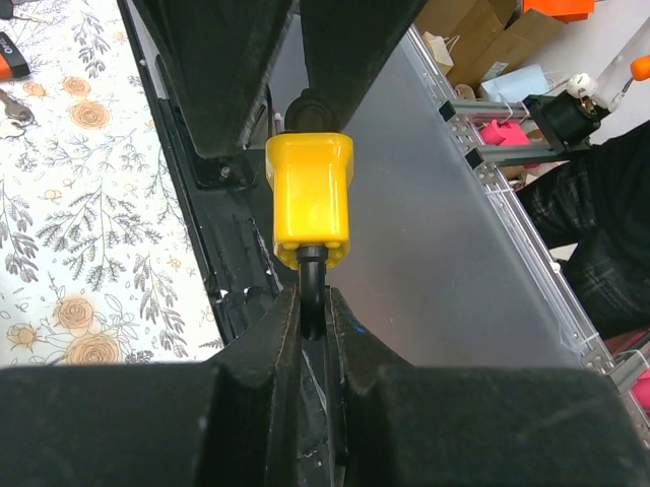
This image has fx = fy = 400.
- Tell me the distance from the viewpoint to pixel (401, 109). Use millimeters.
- Somewhere near 690 millimeters.
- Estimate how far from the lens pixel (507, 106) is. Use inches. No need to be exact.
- Around 32 inches.
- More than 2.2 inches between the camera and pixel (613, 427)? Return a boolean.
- False
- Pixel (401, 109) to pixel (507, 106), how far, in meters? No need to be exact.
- approx 0.28 meters
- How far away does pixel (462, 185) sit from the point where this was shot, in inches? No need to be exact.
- Roughly 26 inches.
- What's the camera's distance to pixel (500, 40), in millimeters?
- I'd say 1758 millimeters.
